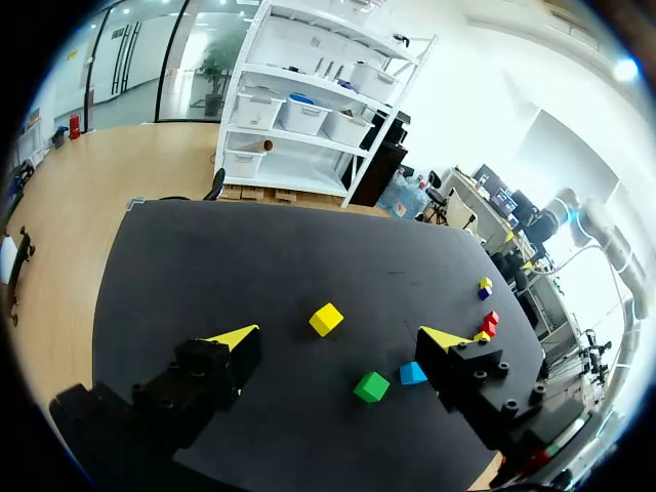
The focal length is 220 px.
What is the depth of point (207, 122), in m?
2.25
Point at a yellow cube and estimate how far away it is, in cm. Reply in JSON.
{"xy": [326, 318], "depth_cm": 27.9}
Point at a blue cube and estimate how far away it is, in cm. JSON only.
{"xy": [413, 374], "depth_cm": 26.1}
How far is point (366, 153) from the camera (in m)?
1.56
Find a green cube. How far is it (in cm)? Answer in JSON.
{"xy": [372, 386], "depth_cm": 23.1}
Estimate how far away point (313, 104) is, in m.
1.31
